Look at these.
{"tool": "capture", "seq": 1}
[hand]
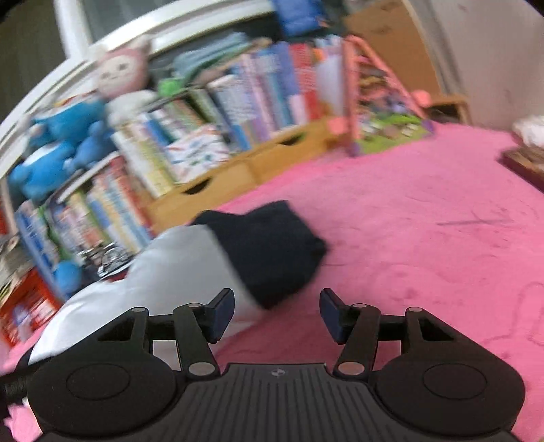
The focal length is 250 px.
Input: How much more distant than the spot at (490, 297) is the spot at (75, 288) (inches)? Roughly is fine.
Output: ~13 in
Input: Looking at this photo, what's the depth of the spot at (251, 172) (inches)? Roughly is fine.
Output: ~22 in
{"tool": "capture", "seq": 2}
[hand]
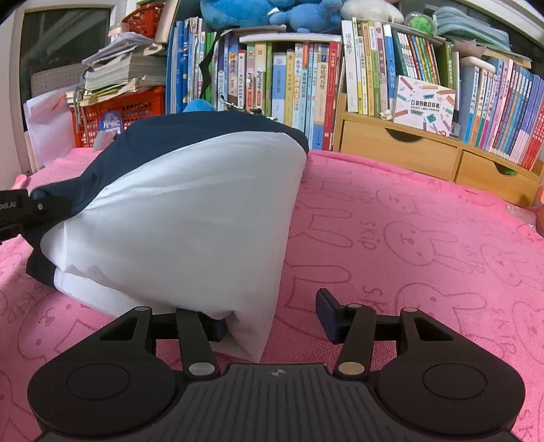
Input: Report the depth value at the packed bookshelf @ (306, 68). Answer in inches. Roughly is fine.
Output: ~16 in
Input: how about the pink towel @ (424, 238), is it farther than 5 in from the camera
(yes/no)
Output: yes
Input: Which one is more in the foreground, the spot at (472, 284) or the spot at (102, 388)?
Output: the spot at (102, 388)
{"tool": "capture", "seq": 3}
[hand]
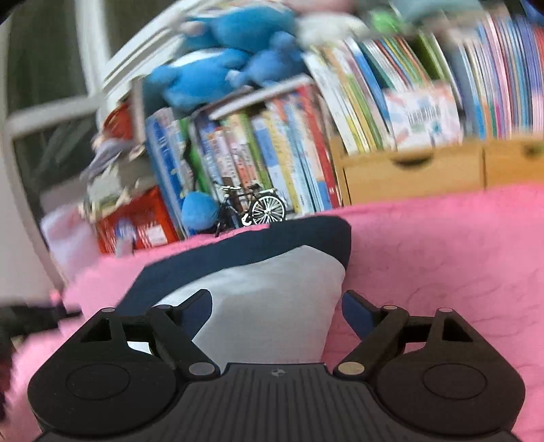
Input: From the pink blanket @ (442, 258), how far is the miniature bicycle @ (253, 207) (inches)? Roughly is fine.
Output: ~13 in
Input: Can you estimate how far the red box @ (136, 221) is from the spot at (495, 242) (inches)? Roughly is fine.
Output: ~27 in
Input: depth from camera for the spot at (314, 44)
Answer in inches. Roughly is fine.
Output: ~14 in
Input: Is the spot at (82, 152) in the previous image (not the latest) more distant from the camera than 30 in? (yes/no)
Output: no
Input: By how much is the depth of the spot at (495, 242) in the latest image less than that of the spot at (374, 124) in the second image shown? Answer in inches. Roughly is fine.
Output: 8 in
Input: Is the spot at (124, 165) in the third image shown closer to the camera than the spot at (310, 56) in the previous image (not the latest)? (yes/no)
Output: no
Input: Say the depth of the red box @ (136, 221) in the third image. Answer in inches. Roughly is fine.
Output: ~22 in
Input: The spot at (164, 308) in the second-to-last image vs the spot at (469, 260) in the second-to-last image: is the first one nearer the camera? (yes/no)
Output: yes
